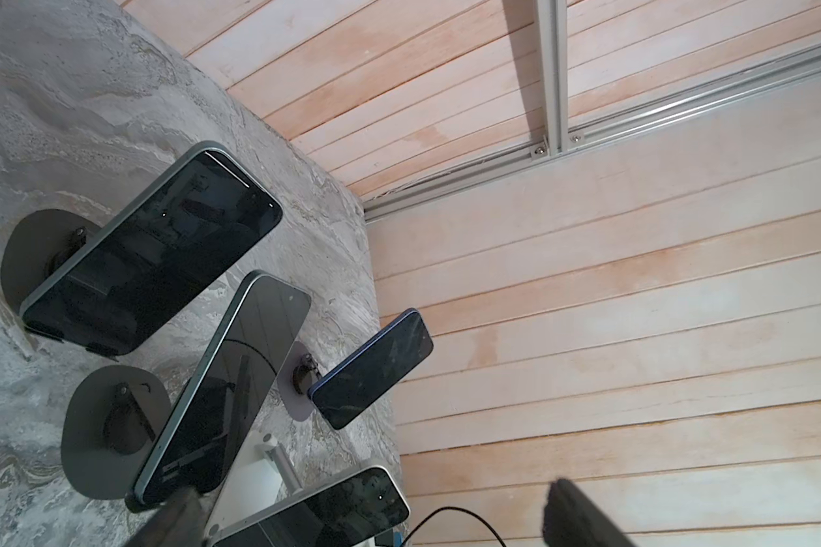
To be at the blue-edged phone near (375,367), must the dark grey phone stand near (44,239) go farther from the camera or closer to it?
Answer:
farther
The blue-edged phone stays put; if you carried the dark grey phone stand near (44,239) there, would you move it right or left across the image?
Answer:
right
